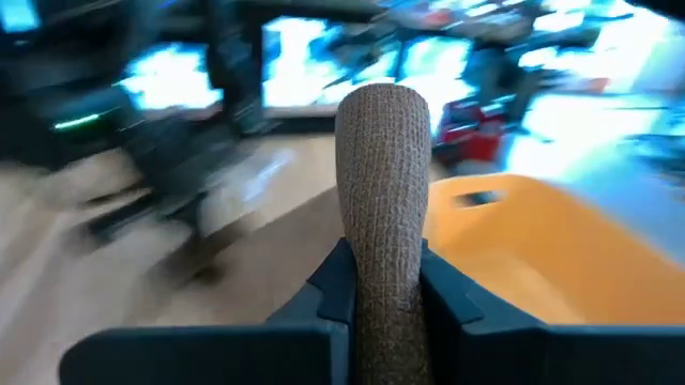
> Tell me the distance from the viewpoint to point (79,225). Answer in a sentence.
The estimated depth of point (79,225) from the camera is 439 millimeters.
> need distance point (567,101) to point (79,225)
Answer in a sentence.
The real-world distance between point (567,101) and point (79,225) is approximately 4525 millimeters.
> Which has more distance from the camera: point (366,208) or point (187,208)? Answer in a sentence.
Checking point (187,208) against point (366,208), the farther from the camera turns out to be point (187,208).
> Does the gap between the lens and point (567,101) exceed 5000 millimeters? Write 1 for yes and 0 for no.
0
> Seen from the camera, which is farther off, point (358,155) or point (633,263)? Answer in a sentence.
When point (358,155) and point (633,263) are compared by camera distance, the farther is point (633,263).
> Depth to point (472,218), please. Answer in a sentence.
Seen from the camera, point (472,218) lies at a depth of 438 millimeters.
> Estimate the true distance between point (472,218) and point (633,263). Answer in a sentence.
Measured point to point, point (472,218) and point (633,263) are 163 millimeters apart.
